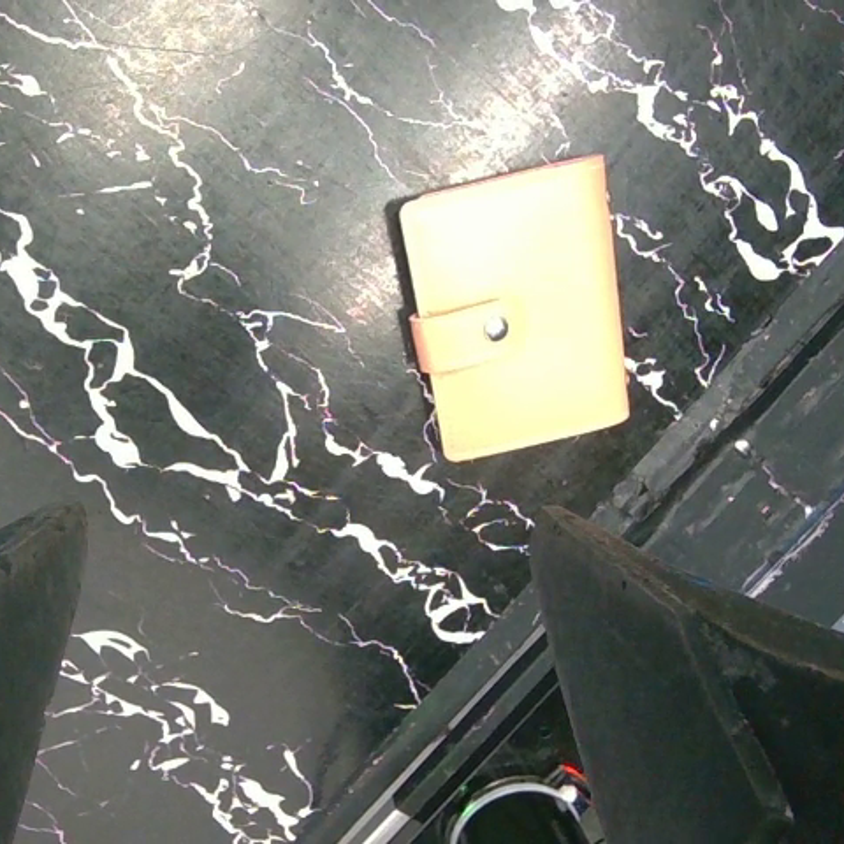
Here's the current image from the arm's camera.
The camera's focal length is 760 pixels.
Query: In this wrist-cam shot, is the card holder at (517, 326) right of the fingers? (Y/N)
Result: Y.
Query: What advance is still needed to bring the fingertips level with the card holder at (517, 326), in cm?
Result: 13.3
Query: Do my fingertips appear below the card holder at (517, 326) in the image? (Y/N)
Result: Y.
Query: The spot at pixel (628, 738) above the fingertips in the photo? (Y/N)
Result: N.
